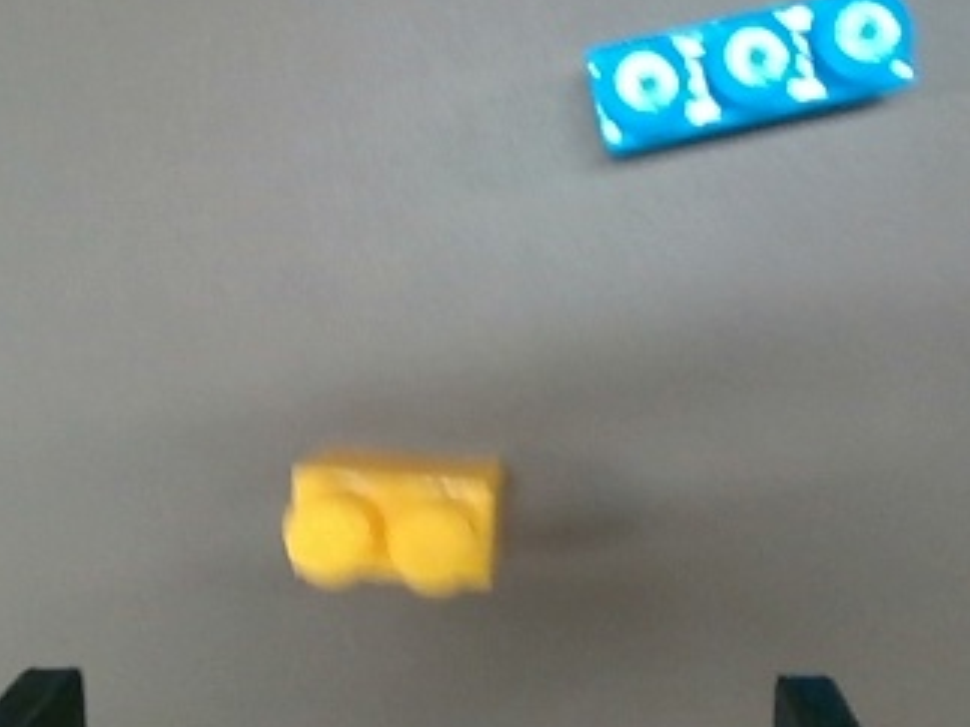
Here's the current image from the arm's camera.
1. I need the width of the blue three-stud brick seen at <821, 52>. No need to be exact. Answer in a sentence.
Width-wise, the blue three-stud brick seen at <821, 52> comes in at 3 cm.
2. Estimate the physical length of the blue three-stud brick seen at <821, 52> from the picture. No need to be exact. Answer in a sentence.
The span of the blue three-stud brick seen at <821, 52> along its longest direction is 9 cm.
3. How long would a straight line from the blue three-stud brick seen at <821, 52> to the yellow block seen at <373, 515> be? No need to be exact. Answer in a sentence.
The estimated distance from the yellow block seen at <373, 515> to the blue three-stud brick seen at <821, 52> is 19 cm.
